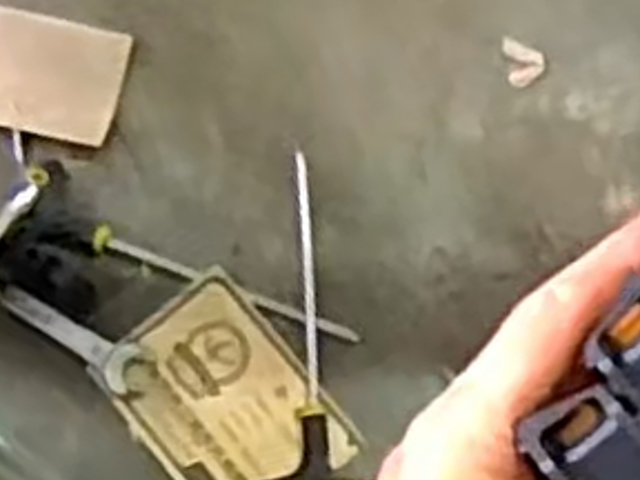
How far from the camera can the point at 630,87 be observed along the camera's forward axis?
2.832 feet

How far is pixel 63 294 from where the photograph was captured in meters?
0.810

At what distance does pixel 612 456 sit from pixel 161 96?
54.1 centimetres

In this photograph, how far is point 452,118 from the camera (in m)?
0.863

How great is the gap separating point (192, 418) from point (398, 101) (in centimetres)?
22.0

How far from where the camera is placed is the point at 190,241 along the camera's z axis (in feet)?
2.734

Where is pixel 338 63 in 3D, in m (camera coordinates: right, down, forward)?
(0.011, -0.102, 0.878)

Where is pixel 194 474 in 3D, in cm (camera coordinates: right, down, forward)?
(-6.7, 12.4, 78.7)

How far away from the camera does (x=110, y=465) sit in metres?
0.790

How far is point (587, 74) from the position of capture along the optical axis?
0.868m

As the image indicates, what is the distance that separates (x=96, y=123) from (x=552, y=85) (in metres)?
0.261

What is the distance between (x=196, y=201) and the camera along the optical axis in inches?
33.17

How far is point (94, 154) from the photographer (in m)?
0.850

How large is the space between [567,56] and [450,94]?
0.071 metres

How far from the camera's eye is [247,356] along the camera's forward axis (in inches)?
31.85

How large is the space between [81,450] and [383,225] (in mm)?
208

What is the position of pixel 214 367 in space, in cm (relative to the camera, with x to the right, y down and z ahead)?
(-5.7, 6.9, 80.7)

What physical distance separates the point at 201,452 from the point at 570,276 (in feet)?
1.383
